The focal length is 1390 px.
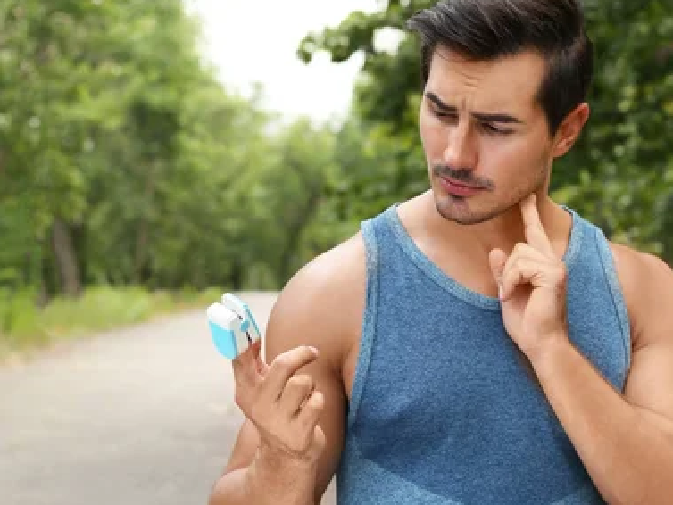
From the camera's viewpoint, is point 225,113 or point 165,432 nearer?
point 165,432

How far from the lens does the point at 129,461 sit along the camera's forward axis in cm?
1130

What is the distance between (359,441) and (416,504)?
0.11m

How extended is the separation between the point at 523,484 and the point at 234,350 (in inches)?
17.7

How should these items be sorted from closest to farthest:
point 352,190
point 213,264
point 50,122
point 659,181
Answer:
point 352,190
point 659,181
point 50,122
point 213,264

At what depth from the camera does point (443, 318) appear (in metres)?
1.88

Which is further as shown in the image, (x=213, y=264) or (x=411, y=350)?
(x=213, y=264)

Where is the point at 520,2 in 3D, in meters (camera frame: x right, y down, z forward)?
(0.24, -0.33, 1.84)

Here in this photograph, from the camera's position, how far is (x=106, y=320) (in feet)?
107

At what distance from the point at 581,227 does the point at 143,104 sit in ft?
128

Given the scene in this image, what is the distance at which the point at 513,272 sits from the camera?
1814 mm

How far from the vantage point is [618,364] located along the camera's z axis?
1.93 metres

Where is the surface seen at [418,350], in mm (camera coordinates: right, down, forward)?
(110, 131, 1859)

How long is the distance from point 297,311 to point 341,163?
56733mm

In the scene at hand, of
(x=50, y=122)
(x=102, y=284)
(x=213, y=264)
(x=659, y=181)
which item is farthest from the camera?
(x=213, y=264)

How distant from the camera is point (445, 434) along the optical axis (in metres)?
1.87

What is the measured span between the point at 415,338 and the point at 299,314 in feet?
0.54

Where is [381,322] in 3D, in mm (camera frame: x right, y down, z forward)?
(60, 94, 1877)

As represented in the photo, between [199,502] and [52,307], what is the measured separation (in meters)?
22.7

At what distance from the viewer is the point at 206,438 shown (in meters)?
12.9

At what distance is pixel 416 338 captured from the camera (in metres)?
1.87

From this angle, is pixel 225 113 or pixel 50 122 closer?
pixel 50 122

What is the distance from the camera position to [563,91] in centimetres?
191
